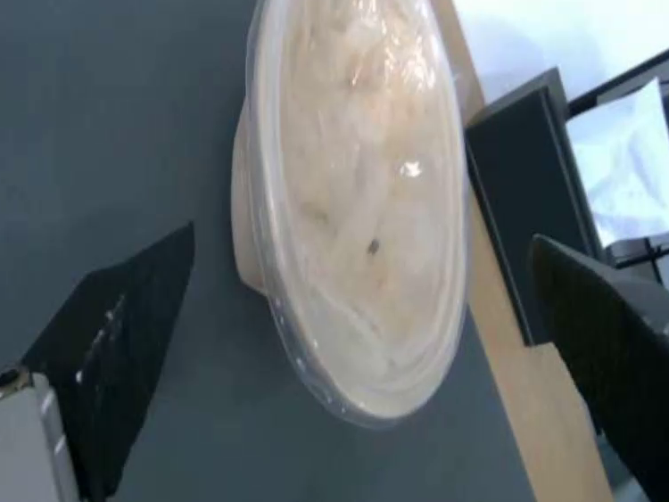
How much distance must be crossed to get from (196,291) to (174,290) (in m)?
0.07

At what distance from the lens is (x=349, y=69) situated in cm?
25.6

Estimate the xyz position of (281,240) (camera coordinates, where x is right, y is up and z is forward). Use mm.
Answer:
(-16, 2, 129)

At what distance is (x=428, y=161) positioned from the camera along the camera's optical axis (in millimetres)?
257

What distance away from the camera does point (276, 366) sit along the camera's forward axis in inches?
8.05

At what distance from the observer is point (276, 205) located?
13.0cm

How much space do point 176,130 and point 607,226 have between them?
1.527 ft

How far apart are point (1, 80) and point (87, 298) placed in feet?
0.30

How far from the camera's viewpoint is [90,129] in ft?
0.53

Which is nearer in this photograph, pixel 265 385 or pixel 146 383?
pixel 146 383

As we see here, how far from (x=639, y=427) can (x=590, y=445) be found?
609mm

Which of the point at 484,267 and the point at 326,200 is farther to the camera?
the point at 484,267

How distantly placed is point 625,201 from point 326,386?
1.510 feet

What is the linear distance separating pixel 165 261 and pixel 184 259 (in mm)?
12

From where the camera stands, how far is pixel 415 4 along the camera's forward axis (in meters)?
0.26

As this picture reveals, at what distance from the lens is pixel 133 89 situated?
178 millimetres

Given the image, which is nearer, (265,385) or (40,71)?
(40,71)

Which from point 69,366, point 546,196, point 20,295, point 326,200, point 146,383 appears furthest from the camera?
point 546,196

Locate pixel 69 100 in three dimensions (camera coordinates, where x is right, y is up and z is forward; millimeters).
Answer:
(-98, 42, 157)

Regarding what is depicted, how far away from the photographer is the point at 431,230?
238mm

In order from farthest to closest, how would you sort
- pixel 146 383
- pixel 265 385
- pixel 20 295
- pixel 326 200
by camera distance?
pixel 326 200 > pixel 265 385 > pixel 20 295 > pixel 146 383

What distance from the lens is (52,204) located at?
0.14 m

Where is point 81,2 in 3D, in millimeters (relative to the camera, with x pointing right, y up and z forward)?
(-100, 74, 168)
